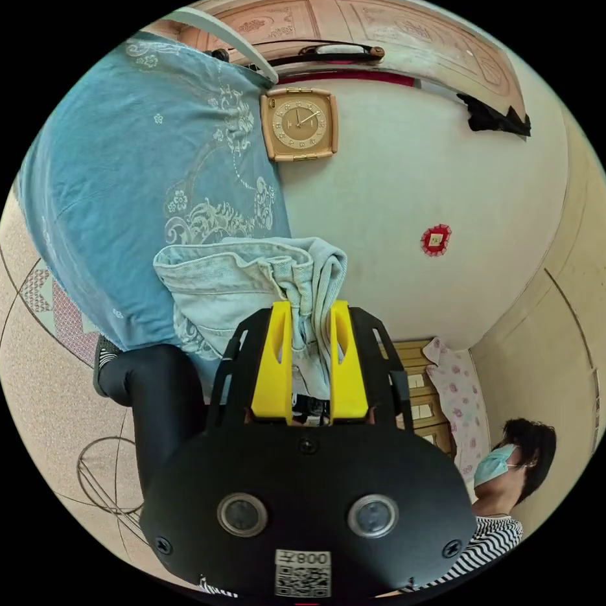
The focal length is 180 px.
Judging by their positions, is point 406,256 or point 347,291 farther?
point 347,291

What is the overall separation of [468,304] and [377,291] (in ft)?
5.037

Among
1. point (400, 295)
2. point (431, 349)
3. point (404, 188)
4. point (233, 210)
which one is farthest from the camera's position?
point (431, 349)

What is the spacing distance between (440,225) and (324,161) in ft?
3.943

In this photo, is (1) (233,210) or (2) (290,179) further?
(2) (290,179)

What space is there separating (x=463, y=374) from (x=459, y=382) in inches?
7.30

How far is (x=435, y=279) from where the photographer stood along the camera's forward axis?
1789mm

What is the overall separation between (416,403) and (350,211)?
2.743 metres

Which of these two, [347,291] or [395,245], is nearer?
[395,245]

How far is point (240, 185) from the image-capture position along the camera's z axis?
2.263 ft

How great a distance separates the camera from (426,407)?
2.091 metres

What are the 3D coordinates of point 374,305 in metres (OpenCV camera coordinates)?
(0.920, 0.032, 2.222)

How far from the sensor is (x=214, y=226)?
54.2 cm

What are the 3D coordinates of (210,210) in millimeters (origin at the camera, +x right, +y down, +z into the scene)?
(-303, -300, 512)

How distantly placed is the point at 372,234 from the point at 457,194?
0.917m

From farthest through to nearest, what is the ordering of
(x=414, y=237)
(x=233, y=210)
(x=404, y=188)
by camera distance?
(x=414, y=237) → (x=404, y=188) → (x=233, y=210)

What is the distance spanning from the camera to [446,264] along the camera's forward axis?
161.7 centimetres

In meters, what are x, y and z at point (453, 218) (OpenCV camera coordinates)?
(1.403, -0.803, 1.240)

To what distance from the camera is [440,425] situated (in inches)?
72.20

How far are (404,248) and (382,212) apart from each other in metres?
0.459

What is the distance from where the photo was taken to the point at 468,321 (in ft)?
7.375

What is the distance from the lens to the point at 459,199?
1095 mm

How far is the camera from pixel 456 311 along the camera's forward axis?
2108 mm
